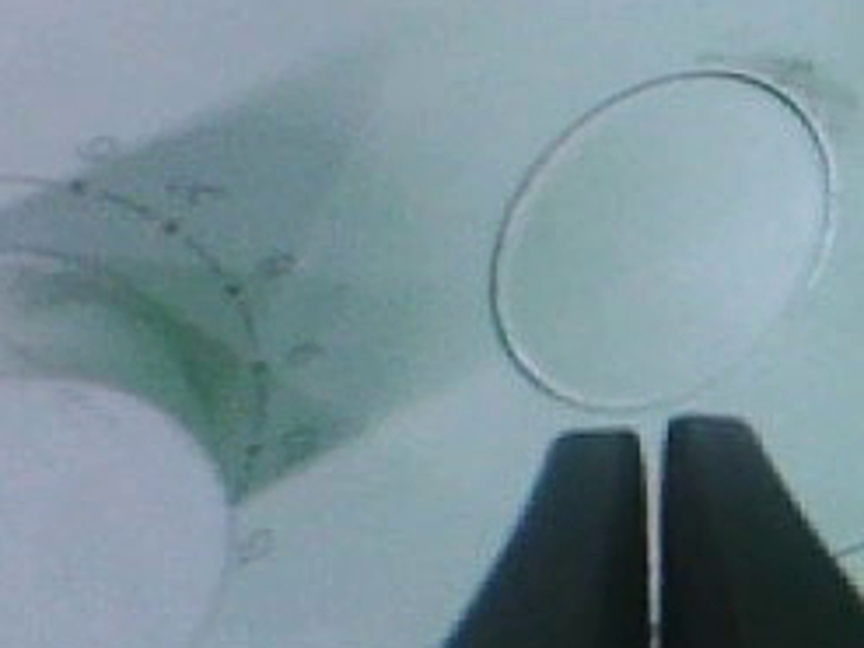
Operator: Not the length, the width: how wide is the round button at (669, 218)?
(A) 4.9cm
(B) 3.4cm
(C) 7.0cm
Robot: B
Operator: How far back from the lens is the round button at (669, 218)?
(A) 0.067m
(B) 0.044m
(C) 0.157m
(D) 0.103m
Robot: C
